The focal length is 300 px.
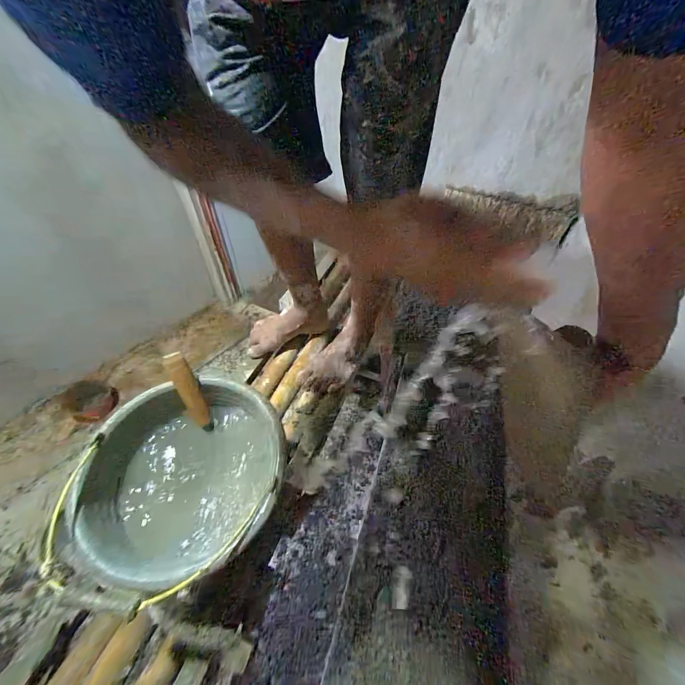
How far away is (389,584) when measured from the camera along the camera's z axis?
988 mm

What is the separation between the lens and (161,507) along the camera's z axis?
478 millimetres

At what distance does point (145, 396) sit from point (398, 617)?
1.008 m

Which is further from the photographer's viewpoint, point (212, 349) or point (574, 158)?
point (212, 349)

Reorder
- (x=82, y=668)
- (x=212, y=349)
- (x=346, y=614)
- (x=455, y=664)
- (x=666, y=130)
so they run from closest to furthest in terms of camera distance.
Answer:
(x=666, y=130), (x=82, y=668), (x=455, y=664), (x=346, y=614), (x=212, y=349)

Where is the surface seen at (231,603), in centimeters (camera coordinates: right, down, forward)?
(-18.4, 43.4, 49.8)

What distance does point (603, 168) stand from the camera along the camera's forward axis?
256mm

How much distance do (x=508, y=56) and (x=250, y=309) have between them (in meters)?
2.228

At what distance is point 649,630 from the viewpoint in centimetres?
52.0

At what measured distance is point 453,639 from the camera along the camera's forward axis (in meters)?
0.867

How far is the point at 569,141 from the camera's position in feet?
3.358

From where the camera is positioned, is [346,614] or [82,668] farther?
[346,614]

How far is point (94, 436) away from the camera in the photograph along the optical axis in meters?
0.440

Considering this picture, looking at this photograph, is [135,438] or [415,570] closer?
[135,438]

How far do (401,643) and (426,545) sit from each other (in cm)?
26.6

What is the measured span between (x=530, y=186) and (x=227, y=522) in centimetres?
143.8

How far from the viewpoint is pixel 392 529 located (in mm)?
1083

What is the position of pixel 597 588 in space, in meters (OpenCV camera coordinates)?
(0.532, 0.513, 0.627)

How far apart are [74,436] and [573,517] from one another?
8.946 feet

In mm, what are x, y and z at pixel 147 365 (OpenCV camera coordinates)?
(-1554, 181, 2391)

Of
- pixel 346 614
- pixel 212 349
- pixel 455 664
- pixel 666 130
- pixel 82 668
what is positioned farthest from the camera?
pixel 212 349

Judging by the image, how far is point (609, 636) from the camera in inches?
22.85

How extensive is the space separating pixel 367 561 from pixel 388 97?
1245mm
